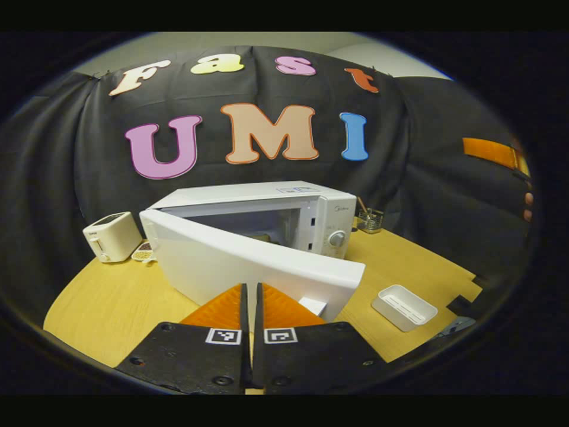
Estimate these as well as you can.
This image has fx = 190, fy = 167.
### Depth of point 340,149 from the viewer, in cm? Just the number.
75.2

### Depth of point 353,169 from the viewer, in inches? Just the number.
31.8

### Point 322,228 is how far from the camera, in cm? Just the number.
38.6

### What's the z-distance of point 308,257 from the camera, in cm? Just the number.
15.5

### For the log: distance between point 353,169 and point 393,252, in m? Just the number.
0.449

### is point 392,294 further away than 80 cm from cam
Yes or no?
no

